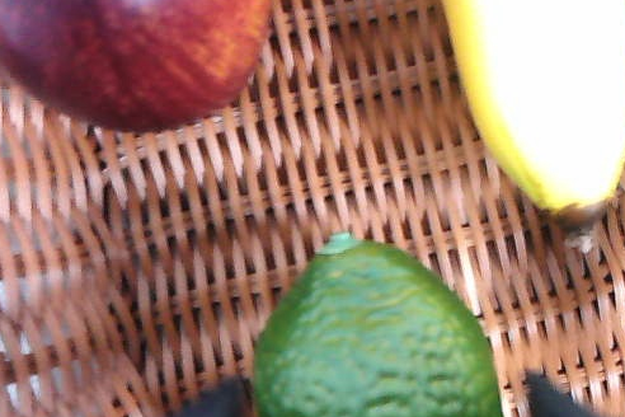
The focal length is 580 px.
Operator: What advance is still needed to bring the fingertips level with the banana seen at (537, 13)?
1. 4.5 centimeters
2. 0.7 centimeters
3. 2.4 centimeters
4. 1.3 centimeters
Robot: 3.
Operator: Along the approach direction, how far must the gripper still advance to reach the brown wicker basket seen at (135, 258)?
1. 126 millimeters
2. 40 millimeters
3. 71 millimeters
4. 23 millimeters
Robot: 2.
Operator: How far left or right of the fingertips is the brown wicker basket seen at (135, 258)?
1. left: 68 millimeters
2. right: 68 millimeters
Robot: 1.
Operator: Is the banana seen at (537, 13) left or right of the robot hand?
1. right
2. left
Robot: 1.
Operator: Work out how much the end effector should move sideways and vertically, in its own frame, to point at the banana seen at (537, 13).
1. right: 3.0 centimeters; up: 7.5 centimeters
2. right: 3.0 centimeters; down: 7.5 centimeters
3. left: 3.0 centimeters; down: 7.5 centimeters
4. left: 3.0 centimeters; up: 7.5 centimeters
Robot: 1.
